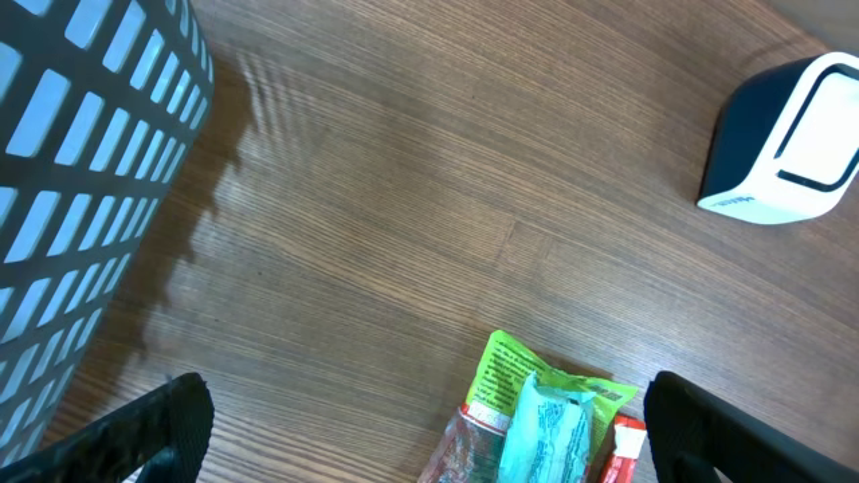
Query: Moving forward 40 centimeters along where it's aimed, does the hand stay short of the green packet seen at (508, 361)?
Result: no
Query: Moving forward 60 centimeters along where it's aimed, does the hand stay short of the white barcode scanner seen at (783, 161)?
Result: no
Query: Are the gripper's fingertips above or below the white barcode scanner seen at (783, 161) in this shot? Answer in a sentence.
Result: In the shot, the gripper's fingertips are below the white barcode scanner seen at (783, 161).
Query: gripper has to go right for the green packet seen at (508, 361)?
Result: yes
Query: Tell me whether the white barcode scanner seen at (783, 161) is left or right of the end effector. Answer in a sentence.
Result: Relative to the end effector, the white barcode scanner seen at (783, 161) falls on the right.
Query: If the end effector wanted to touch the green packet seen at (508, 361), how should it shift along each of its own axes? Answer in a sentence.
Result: The gripper should go 5.9 centimeters right, 15.8 centimeters down and 19.0 centimeters forward.
